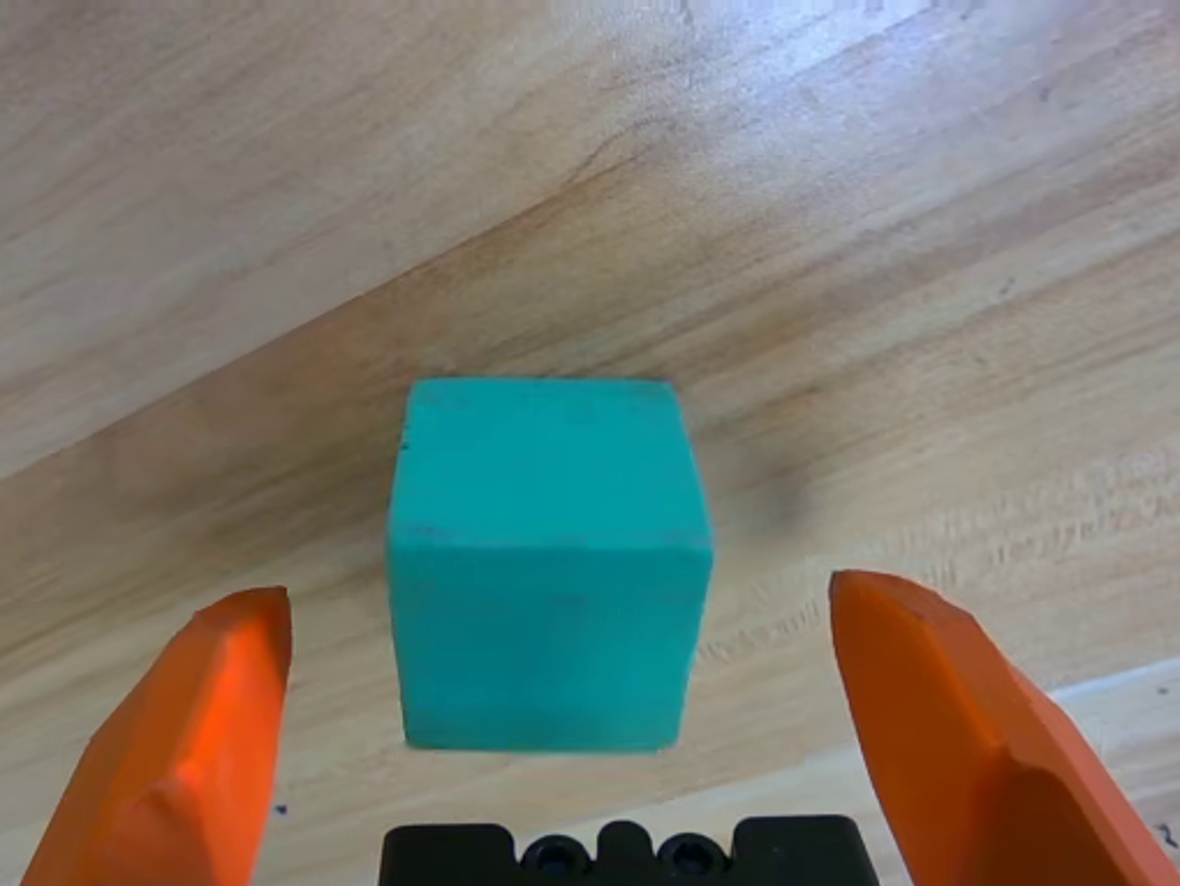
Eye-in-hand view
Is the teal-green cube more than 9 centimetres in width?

no

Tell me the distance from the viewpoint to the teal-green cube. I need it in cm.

11.2

